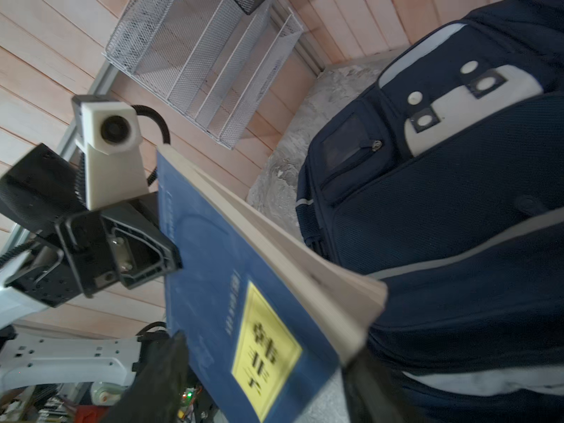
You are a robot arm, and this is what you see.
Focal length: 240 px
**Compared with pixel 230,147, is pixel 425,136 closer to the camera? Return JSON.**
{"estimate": true}

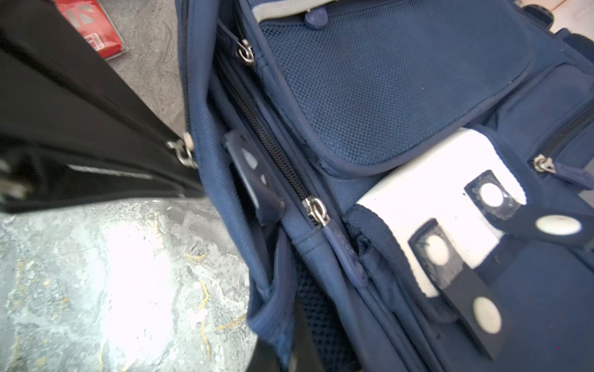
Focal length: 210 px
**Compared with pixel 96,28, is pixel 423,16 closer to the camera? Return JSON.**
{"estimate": true}

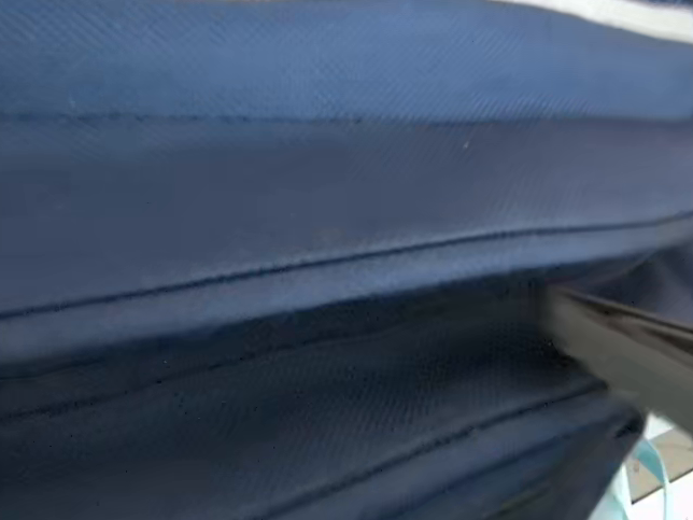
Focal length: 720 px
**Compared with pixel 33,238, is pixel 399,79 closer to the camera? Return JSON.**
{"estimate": false}

